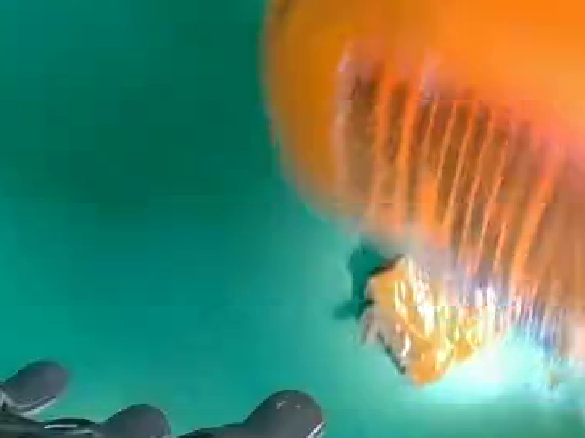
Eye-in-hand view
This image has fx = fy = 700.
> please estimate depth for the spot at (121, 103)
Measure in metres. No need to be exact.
around 0.24 metres
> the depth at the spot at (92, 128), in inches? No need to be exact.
around 9 inches
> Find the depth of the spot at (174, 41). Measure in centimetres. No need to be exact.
around 24 centimetres
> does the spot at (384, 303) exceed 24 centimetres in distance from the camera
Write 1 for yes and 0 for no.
1
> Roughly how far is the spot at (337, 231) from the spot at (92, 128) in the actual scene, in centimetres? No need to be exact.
around 14 centimetres
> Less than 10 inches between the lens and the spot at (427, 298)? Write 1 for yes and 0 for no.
0
